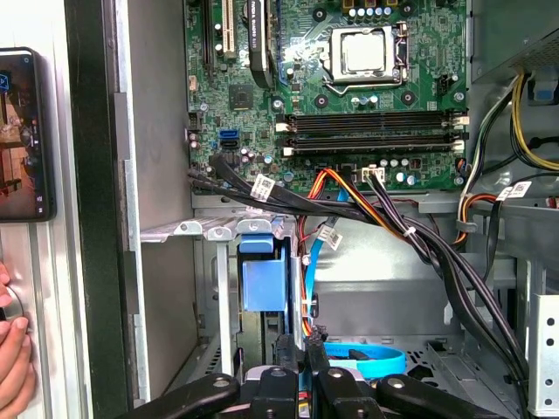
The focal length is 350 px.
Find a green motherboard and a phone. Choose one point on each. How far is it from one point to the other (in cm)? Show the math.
Green motherboard: pixel (295, 127), depth ≈ 29.8 cm
Phone: pixel (26, 192), depth ≈ 33.6 cm
Difference across the image ≈ 26.8 cm
Depth difference = 33.6 - 29.8 = 3.8 cm
Total distance = sqrt(difference across the image^2 + depth difference^2) = sqrt(26.8^2 + 3.8^2) = 27.1 cm
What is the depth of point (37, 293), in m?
0.357
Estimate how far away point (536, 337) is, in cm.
16.5
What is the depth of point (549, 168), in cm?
26.1
